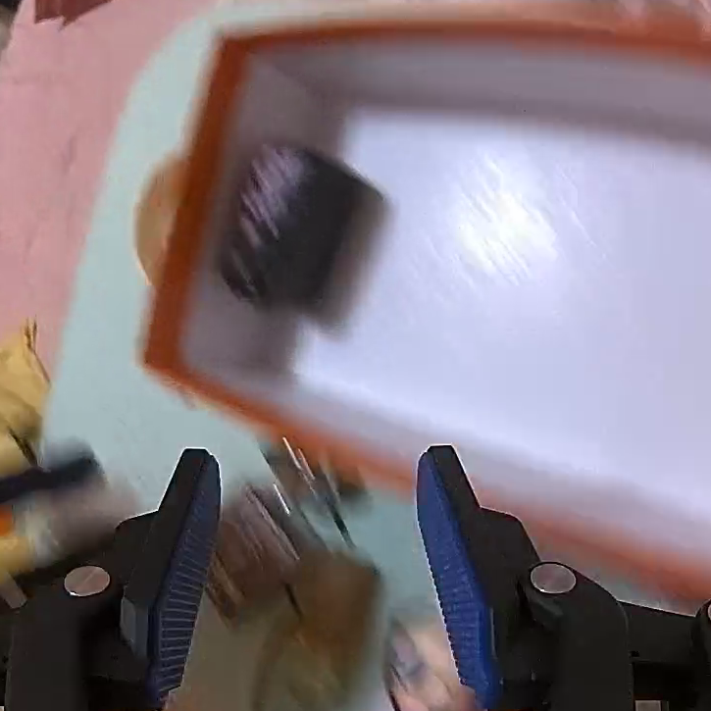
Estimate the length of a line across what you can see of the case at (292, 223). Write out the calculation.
Physical size: about 6.0 cm
Endpoints: (252, 305), (326, 156)
Size in pixels = sqrt((326 - 252)^2 + (305 - 156)^2) = 166 px
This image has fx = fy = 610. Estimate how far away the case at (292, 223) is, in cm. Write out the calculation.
Depth = focal length * physical size / size in pixels = 610 * 6.0 / 166 = 22.0 cm
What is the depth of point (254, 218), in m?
0.22
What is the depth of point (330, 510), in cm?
23.8
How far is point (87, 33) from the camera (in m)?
0.86
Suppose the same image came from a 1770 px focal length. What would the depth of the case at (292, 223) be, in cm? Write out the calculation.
Depth = focal length * physical size / size in pixels = 1770 * 6.0 / 166 = 64.0 cm
